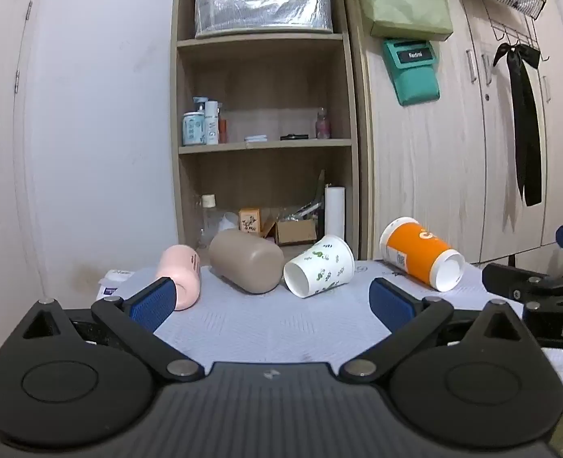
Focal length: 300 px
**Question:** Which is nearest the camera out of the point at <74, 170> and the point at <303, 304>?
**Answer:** For the point at <74, 170> versus the point at <303, 304>, closer to the camera is the point at <303, 304>.

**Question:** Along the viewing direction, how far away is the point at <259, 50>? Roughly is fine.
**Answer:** In camera coordinates, the point at <259, 50> has a depth of 77 centimetres.

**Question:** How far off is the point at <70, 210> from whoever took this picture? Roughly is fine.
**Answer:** Along the camera's viewing axis, the point at <70, 210> is 109 centimetres out.

